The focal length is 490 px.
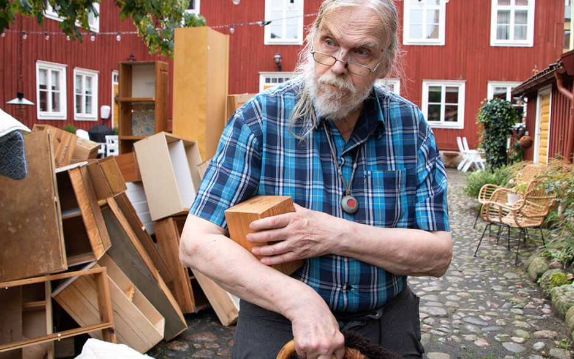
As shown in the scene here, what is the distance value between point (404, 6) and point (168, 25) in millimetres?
12112

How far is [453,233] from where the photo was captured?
7.99m

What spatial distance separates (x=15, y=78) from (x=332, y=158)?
14.5 metres

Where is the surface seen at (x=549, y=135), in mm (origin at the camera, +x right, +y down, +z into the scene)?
(5546, -924, 10427)

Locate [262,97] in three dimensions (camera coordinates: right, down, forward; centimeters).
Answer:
(-8, -25, 152)

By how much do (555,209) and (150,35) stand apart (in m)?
6.74

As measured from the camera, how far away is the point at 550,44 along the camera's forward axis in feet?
56.9

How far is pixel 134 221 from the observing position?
4.04 meters

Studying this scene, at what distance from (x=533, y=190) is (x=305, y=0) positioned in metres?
14.2

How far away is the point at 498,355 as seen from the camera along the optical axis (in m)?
3.76

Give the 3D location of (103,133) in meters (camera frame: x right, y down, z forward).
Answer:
(-5.23, -1.30, 14.11)

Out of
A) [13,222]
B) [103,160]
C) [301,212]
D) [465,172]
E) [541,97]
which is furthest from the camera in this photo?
[465,172]

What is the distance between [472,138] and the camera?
17932mm

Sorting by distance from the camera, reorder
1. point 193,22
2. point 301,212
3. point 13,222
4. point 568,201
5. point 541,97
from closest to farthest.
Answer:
point 301,212 → point 13,222 → point 568,201 → point 193,22 → point 541,97

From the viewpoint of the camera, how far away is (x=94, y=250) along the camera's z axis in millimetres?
3358

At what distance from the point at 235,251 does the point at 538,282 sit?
16.2 ft

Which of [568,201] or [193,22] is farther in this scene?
[193,22]

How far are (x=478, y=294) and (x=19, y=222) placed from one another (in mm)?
4337

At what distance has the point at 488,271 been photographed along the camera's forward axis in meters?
5.92

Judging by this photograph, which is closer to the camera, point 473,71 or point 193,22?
point 193,22

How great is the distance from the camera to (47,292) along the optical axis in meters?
3.06

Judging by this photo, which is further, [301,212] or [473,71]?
[473,71]

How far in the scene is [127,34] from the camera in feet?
58.4
